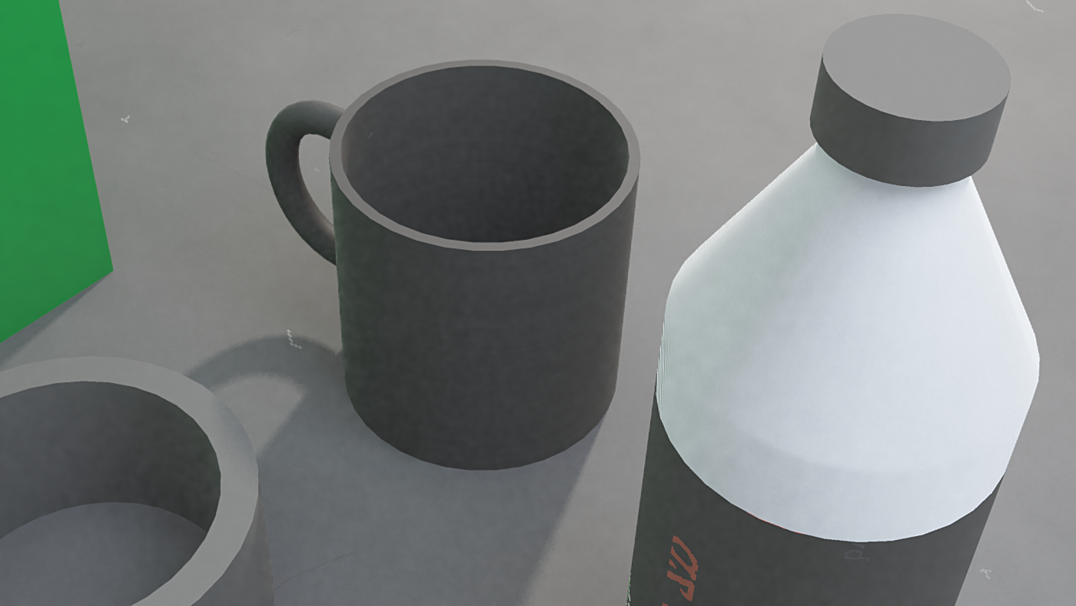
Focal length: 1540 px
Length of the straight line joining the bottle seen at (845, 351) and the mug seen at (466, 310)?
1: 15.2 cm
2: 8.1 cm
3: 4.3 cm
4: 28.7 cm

1

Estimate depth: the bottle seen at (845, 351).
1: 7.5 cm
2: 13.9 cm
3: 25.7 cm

3

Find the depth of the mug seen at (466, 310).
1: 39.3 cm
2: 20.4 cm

1

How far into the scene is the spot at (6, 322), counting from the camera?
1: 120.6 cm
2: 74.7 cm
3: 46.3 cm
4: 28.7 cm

3

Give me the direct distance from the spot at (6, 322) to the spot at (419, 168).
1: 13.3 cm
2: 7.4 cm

1

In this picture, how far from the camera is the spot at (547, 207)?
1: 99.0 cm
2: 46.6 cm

2

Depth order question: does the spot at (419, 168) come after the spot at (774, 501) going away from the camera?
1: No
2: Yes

2

